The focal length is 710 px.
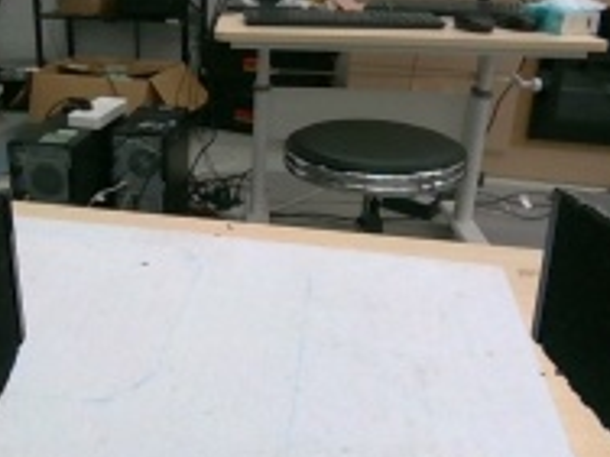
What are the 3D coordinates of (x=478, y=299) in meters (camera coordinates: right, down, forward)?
(0.103, 0.043, 0.453)

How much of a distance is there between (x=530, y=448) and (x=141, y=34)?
3.22 meters

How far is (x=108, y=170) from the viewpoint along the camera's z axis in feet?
5.97

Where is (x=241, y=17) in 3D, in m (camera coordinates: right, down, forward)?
(-0.148, -0.485, 1.596)

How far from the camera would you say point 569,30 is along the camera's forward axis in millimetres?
1552

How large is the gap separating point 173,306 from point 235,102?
2.64 m

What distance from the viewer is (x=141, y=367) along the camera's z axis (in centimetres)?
35.6

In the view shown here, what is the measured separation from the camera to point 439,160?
121.9cm

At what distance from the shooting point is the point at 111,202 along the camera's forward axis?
1829 millimetres

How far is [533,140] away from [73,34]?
2145 millimetres

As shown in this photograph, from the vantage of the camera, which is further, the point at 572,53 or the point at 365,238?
the point at 572,53

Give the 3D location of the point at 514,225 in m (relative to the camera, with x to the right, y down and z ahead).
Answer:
(0.633, -0.014, 2.293)

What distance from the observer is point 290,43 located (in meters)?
1.44

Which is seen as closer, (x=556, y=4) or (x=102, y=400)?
(x=102, y=400)

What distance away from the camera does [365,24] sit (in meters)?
1.54

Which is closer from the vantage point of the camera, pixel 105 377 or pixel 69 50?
pixel 105 377

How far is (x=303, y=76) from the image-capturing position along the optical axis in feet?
9.02

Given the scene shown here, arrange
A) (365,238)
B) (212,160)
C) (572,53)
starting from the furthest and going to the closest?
1. (212,160)
2. (572,53)
3. (365,238)

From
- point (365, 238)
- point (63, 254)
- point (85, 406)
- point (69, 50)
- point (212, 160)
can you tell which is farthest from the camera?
point (69, 50)

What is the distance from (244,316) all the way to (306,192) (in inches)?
74.84

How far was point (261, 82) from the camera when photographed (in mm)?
1854

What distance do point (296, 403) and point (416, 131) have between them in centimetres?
106.5

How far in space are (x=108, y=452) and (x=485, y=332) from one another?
22.3 cm
